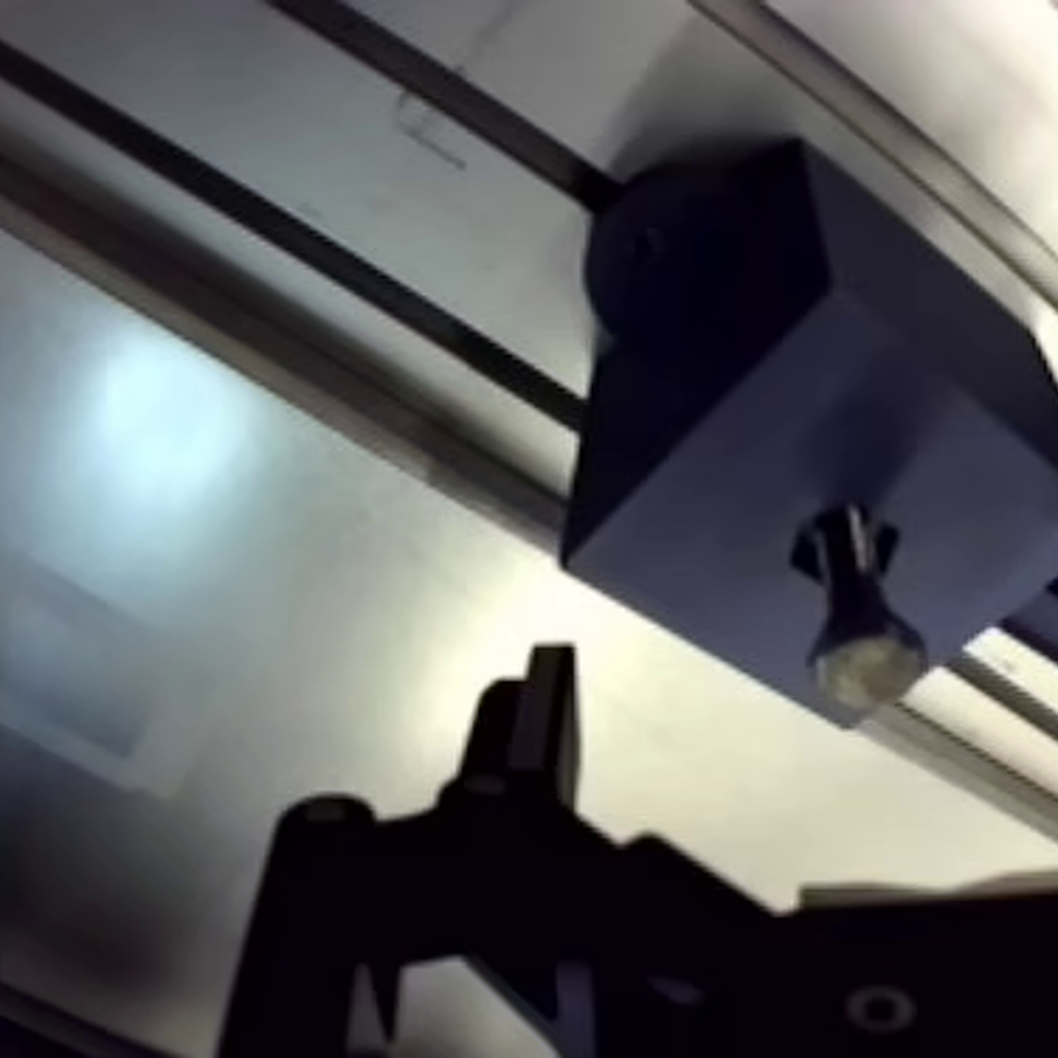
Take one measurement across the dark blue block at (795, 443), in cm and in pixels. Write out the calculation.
Real size ≈ 11.1 cm
Endpoints: (586, 273), (1005, 614)
Apparent size = √((1005 − 586)² + (614 − 273)²) = 540 px
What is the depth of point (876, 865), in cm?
36.4
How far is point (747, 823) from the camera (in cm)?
34.8
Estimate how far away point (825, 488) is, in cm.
18.3
